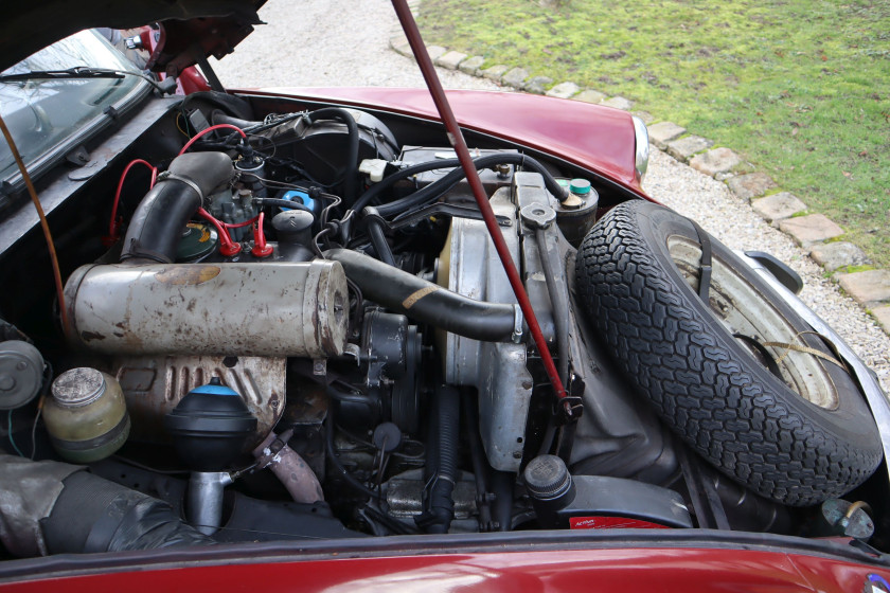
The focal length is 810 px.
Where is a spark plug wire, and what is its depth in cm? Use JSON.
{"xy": [118, 199], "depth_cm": 134.6}
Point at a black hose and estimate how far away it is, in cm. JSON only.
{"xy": [454, 180], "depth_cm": 152.7}
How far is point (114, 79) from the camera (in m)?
1.639
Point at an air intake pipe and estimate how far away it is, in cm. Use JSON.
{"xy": [428, 300], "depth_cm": 118.5}
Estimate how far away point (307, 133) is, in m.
1.659
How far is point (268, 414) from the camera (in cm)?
118.7
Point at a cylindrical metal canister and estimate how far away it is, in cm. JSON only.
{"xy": [209, 308], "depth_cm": 113.2}
